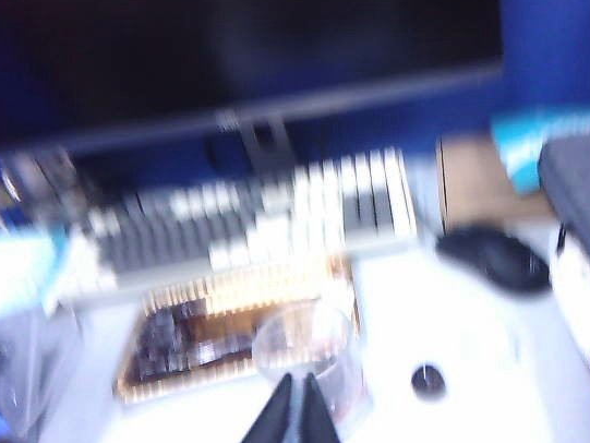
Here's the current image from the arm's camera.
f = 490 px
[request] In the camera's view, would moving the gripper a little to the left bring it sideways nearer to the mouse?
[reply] no
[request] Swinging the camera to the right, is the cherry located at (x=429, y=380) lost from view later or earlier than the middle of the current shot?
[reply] later
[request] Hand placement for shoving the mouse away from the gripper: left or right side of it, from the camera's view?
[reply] left
